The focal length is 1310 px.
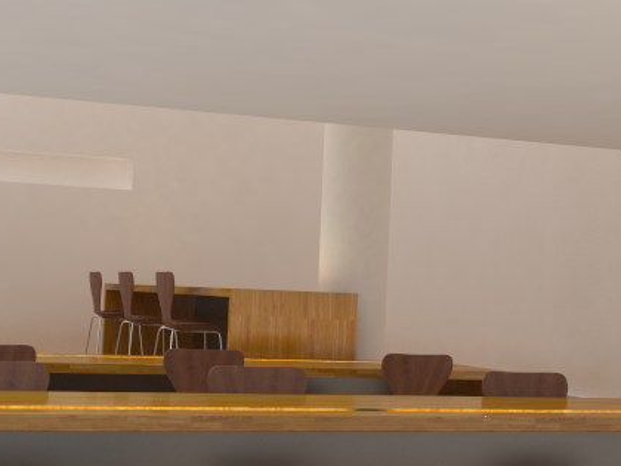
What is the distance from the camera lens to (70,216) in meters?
10.6

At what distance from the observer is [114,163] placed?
10934mm

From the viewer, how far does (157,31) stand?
4.40 ft

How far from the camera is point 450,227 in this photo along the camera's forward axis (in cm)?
1031

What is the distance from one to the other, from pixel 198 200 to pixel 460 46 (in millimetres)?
9672

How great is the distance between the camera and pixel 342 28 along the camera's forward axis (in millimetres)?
1289

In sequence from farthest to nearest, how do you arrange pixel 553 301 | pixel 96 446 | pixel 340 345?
pixel 553 301 → pixel 340 345 → pixel 96 446

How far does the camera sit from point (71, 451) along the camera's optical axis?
12.2ft

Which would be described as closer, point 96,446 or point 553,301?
point 96,446

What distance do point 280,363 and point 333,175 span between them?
1654mm

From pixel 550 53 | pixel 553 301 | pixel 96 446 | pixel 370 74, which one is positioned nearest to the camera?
pixel 550 53

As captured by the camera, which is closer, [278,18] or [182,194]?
[278,18]

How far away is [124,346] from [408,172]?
9.22 ft

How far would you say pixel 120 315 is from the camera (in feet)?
31.5

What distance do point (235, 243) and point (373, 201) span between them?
324 centimetres

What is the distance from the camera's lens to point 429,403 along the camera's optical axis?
4.63 metres

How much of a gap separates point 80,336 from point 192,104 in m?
8.94

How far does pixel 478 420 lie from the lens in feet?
13.7

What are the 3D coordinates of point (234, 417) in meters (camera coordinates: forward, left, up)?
(3.89, 0.23, -0.55)

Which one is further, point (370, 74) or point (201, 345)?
point (201, 345)

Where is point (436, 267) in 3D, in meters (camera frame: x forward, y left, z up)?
(10.48, -1.01, -0.27)

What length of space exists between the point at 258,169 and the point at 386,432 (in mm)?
7215

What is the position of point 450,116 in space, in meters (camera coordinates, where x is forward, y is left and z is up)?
(1.87, -0.20, 0.17)
